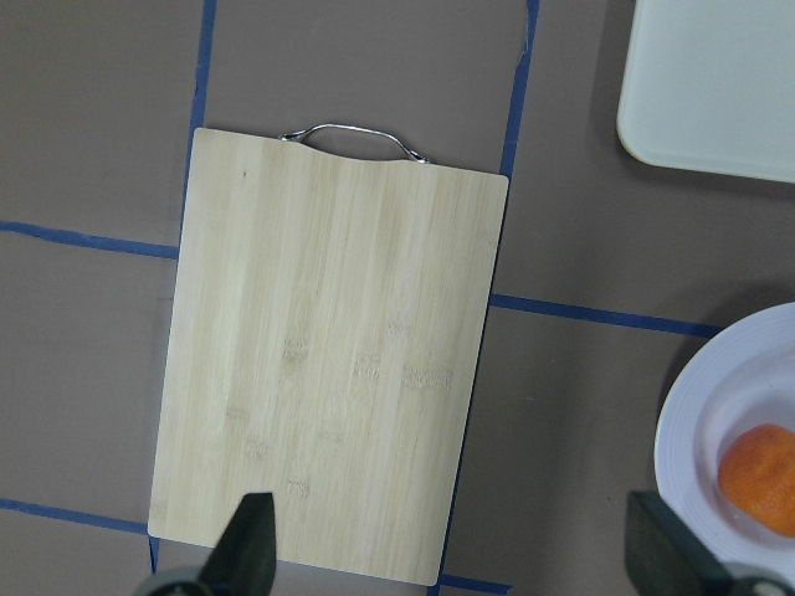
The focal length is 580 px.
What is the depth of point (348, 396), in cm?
45.9
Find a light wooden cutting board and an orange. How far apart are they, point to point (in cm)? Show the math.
Light wooden cutting board: pixel (336, 273), depth ≈ 45.0 cm
Orange: pixel (758, 466), depth ≈ 42.0 cm
Difference across the image ≈ 34.3 cm
Depth difference = 45.0 - 42.0 = 3.0 cm
Straight-line distance = sqrt(difference across the image^2 + depth difference^2) = sqrt(34.3^2 + 3.0^2) = 34.4 cm
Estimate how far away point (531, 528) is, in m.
0.47
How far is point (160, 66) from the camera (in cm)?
44.5
